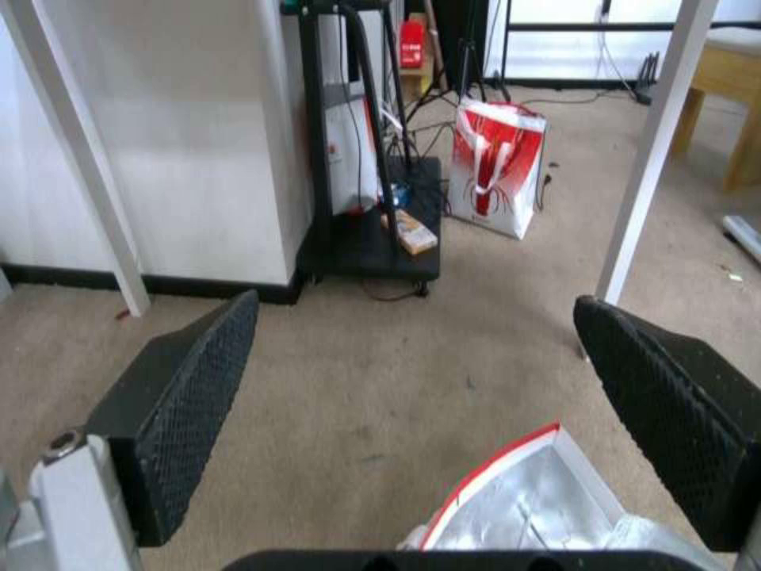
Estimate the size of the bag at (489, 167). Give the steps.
Actual span ~ 28.2 cm
Endpoints: (452, 162), (538, 174)
Span in pixels = sqrt((538 - 452)**2 + (174 - 162)**2) = 87 px
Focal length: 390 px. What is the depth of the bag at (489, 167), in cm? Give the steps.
Depth = focal length * actual span / span in pixels = 390 * 28.2 / 87 = 126.4 cm
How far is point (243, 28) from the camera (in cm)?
78.2
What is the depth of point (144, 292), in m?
1.070
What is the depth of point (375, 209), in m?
1.263
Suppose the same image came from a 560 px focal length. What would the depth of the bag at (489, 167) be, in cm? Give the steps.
Depth = focal length * actual span / span in pixels = 560 * 28.2 / 87 = 181.5 cm
